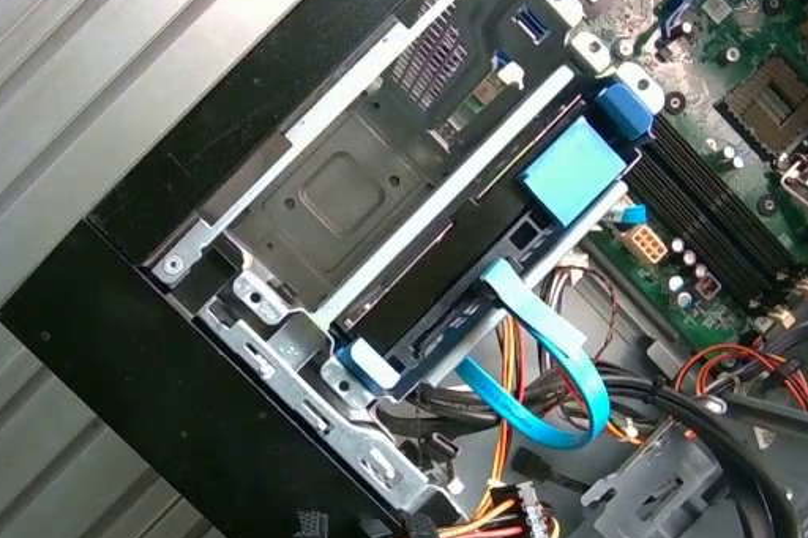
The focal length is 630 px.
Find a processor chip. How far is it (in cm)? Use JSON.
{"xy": [774, 106], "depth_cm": 32.9}
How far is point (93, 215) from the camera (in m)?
0.161
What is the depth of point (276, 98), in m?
0.162
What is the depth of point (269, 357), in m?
0.170
